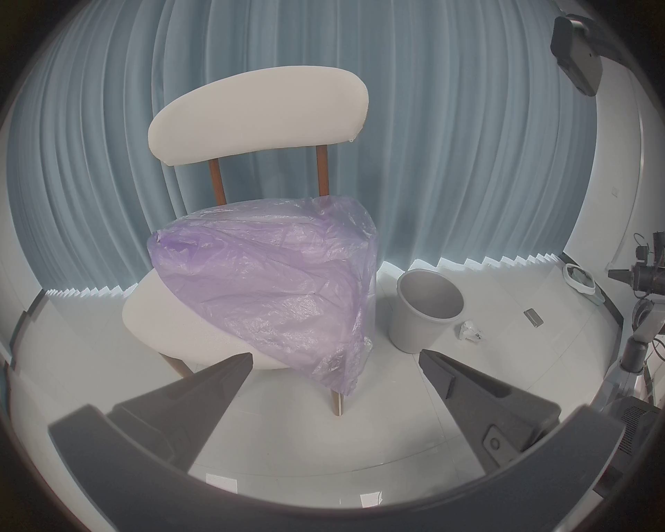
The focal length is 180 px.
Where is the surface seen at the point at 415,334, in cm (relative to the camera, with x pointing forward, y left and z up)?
(50.8, -25.8, -20.6)

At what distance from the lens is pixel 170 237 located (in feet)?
0.83

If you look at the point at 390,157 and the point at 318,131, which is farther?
the point at 390,157

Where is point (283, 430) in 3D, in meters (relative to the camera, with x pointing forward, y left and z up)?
(0.400, 0.143, -0.473)

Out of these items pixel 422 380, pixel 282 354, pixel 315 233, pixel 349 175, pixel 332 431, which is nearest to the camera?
pixel 282 354

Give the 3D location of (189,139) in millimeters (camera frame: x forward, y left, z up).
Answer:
(293, 339, 305)

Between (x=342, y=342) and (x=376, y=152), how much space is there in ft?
2.18

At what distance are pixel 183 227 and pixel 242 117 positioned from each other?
273mm

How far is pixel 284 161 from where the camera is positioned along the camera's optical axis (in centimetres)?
57.3

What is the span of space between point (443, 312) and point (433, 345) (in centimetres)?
14.6

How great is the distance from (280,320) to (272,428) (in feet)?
1.60

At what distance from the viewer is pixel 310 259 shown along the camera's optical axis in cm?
27.1

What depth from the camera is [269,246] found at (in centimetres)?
27.3

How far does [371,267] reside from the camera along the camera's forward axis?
0.26m

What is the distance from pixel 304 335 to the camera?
0.576ft

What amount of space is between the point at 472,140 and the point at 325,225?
79.6cm

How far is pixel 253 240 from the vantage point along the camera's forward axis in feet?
0.91

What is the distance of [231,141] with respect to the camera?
334mm

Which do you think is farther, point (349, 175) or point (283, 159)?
point (349, 175)

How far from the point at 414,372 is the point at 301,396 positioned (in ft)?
1.28

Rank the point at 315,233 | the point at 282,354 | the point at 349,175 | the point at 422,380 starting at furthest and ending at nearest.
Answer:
the point at 349,175
the point at 422,380
the point at 315,233
the point at 282,354

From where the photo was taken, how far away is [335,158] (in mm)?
564

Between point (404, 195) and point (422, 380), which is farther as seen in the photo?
point (404, 195)
